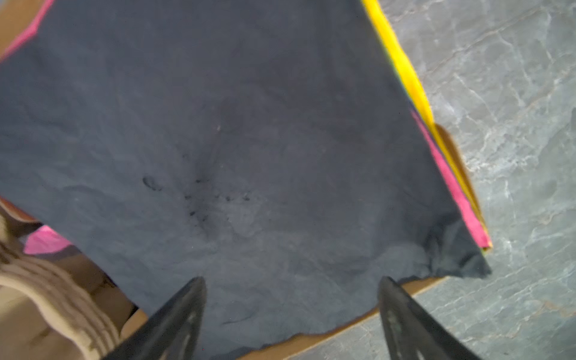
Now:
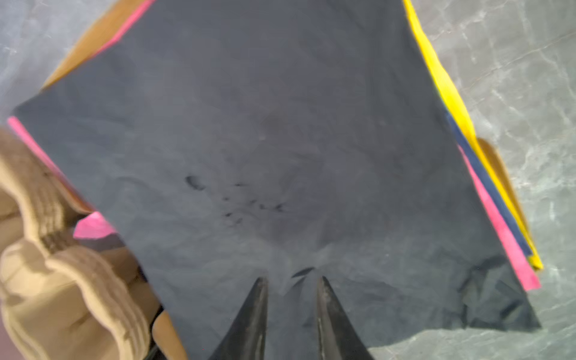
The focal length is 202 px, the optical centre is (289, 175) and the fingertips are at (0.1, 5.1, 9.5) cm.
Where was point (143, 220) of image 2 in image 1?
[101, 229]
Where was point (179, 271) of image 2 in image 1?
[150, 276]
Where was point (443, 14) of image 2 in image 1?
out of view
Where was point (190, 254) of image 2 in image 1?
[159, 257]
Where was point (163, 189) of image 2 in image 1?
[119, 194]
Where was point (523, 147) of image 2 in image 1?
[482, 129]
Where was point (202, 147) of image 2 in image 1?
[153, 145]
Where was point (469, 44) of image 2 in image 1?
[432, 26]
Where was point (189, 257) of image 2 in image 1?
[158, 260]
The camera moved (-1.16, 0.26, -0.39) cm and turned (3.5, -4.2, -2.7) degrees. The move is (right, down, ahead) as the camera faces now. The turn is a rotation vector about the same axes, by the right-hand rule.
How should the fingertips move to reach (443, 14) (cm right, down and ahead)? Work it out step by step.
Match in image 1: out of view, so can't triangulate
Depth ≈ 12.4 cm
Right of the camera ≈ 9.5 cm
Down from the camera ≈ -9.2 cm
Offset = (right, down, depth) - fingertips = (9.5, -9.2, 12.4) - (0.1, 5.1, 9.5) = (9.4, -14.3, 2.9) cm
Would the fingertips close on that exact spot? no
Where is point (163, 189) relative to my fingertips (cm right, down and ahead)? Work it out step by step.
Match in image 1: (119, 194)
Lens distortion: small
Corrected for the turn = (119, 194) rotated by (-3.5, 4.2, 2.7) degrees = (141, 198)
Shift in x = 141 - 163 = -22 px
Pixels from centre = 141 - 289 = -148 px
Depth = (focal length · move right - pixels from centre · move ahead) / shift = (202 · (-1.16) - (-148) · (-0.39)) / (-22) = (-234.32 - 57.72) / (-22) = -292.04 / (-22) = 13.3 cm
Right of the camera = (x - centre x) · depth / focal length = (163 - 289) · 13.3 / 202 = -8.3 cm
Down from the camera = (y - centre y) · depth / focal length = (189 - 175) · 13.3 / 202 = 0.9 cm
Offset = (right, down, depth) - fingertips = (-8.3, 0.9, 13.3) - (0.1, 5.1, 9.5) = (-8.4, -4.2, 3.8) cm
Would the fingertips close on that exact spot? no
